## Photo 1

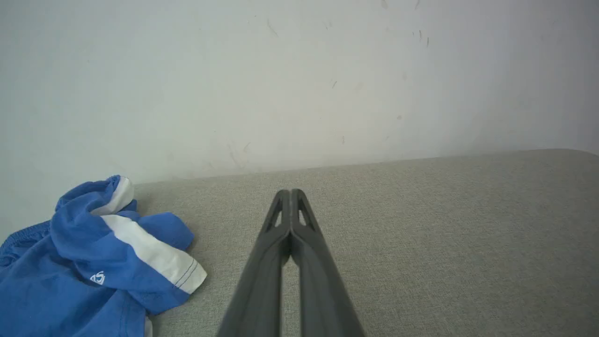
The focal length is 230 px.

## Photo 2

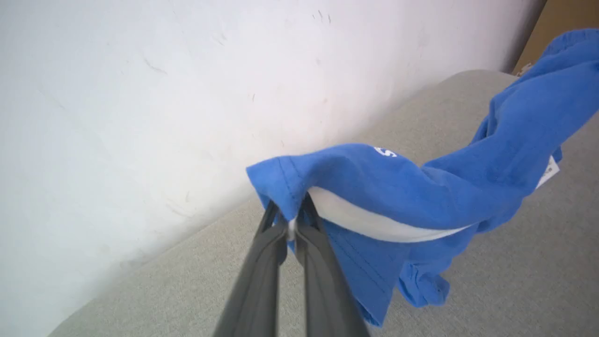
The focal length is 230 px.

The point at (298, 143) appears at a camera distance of 52.4 centimeters.
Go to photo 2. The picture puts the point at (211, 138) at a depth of 40.7 centimeters.
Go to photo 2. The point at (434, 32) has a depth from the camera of 51.1 centimeters.
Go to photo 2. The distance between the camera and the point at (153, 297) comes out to 31.4 centimeters.
